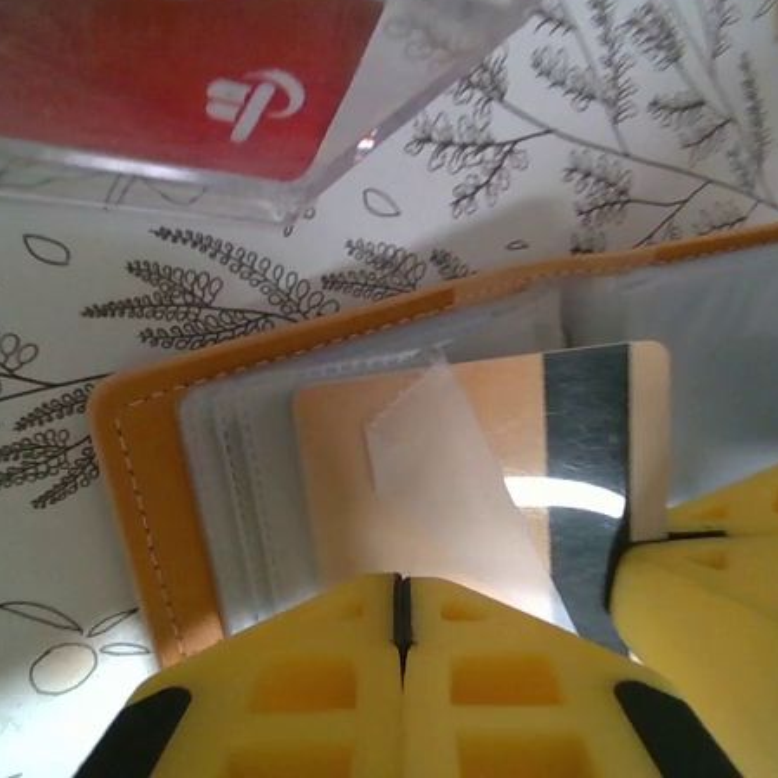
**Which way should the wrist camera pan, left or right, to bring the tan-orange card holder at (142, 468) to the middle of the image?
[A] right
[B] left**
B

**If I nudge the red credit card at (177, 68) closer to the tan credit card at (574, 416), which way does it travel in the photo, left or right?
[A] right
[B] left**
A

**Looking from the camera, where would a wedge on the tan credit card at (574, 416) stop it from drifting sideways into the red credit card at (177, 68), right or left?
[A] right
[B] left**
B

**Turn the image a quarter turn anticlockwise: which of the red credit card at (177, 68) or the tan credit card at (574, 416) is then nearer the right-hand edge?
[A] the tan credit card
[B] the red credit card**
A

